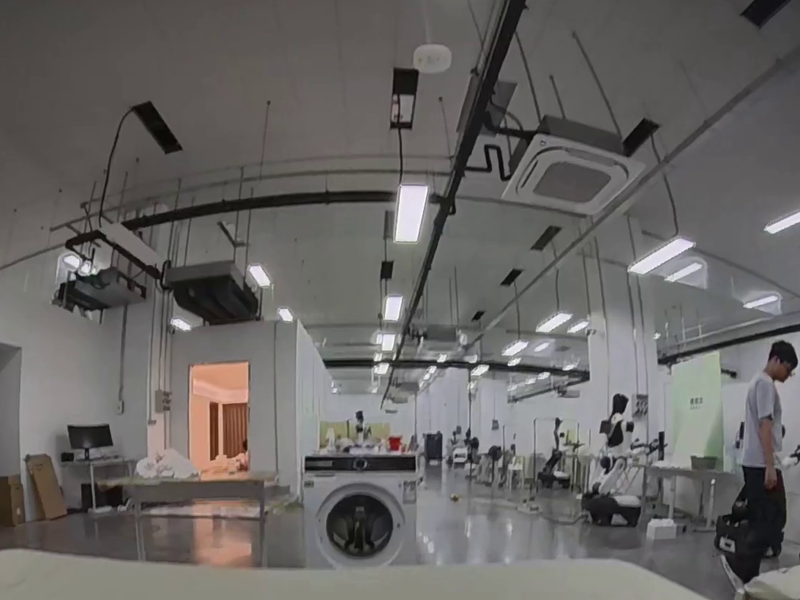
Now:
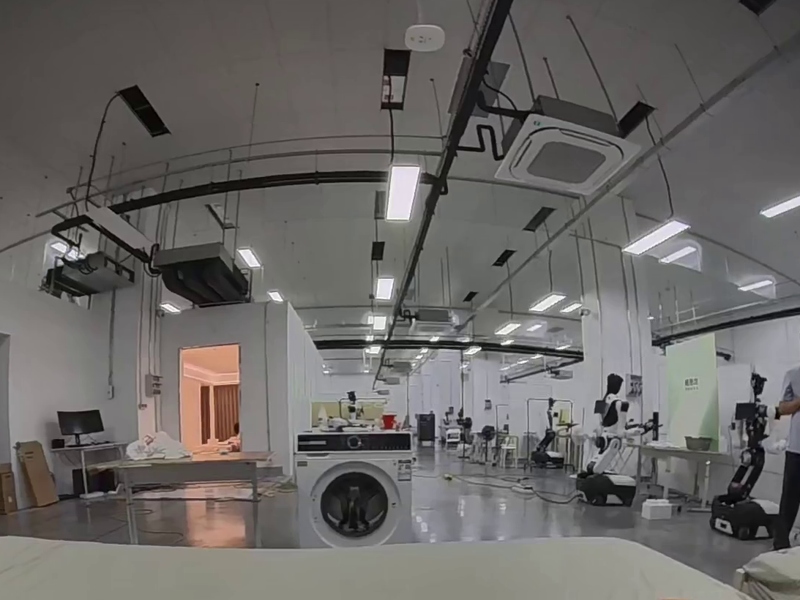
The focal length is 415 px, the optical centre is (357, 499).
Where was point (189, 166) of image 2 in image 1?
[201, 183]
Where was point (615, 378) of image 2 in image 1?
[620, 398]
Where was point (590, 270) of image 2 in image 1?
[596, 289]
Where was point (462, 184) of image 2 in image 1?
[469, 203]
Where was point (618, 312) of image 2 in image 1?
[625, 331]
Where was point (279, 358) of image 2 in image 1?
[288, 377]
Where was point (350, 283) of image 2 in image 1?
[359, 302]
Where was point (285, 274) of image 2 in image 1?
[295, 292]
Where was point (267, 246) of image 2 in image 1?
[277, 264]
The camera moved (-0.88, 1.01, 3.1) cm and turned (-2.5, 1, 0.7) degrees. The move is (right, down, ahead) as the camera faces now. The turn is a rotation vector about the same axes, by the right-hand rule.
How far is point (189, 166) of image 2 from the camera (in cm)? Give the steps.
Match in image 1: (201, 183)
Lens distortion: too large to triangulate
Depth by eye ~ 456.7 cm
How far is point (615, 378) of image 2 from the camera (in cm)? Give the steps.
Match in image 1: (620, 398)
Lens distortion: too large to triangulate
Depth by eye ~ 415.2 cm
